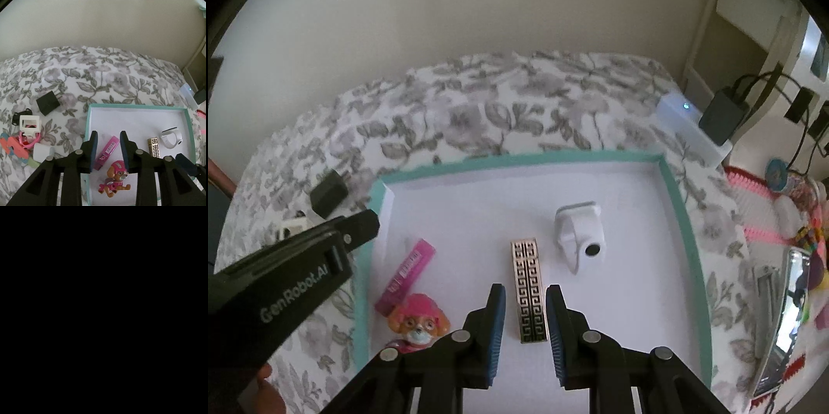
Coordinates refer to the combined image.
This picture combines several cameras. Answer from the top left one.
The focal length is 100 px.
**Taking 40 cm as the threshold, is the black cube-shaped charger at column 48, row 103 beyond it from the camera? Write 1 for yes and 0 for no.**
0

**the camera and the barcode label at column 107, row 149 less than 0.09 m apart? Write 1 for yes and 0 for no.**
0

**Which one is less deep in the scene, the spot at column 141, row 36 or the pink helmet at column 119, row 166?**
The pink helmet at column 119, row 166

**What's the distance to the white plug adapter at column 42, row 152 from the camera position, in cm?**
14.9 cm

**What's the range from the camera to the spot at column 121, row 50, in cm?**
36.8 cm

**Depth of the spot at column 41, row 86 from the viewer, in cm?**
25.4 cm

